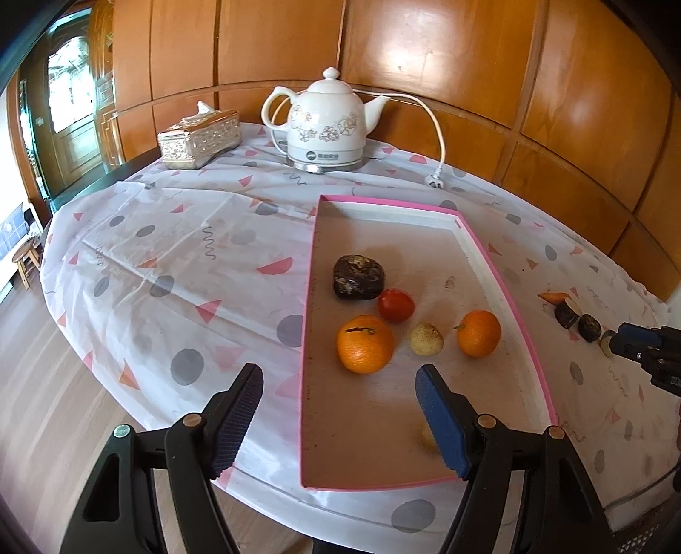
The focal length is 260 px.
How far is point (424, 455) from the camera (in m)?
0.147
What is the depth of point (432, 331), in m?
0.190
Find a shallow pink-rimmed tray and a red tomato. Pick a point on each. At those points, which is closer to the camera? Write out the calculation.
Shallow pink-rimmed tray: pixel (485, 262), depth ≈ 25.5 cm
Red tomato: pixel (396, 305), depth ≈ 20.7 cm
Comparison: 20.7 < 25.5
Closer to the camera: red tomato
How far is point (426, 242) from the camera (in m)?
0.304
